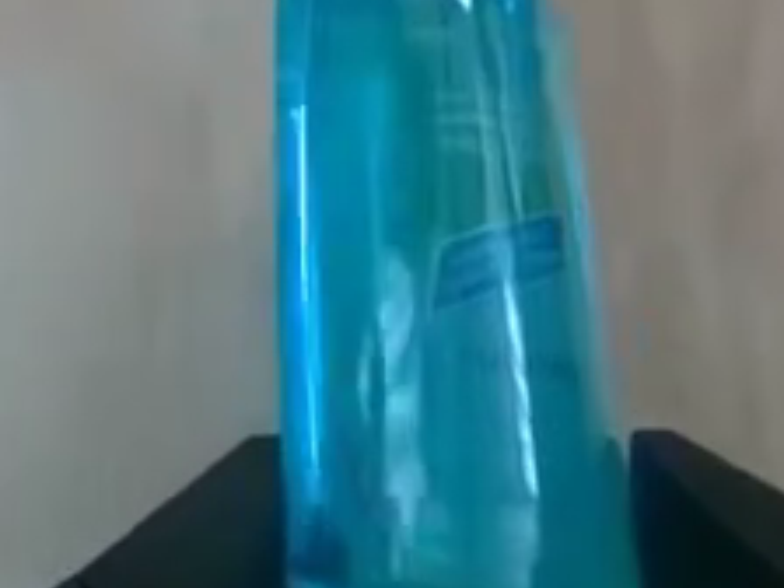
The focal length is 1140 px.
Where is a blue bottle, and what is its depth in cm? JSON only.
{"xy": [463, 561], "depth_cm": 9.2}
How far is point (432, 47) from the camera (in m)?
0.109
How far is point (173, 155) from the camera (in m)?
0.148
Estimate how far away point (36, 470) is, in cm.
13.3
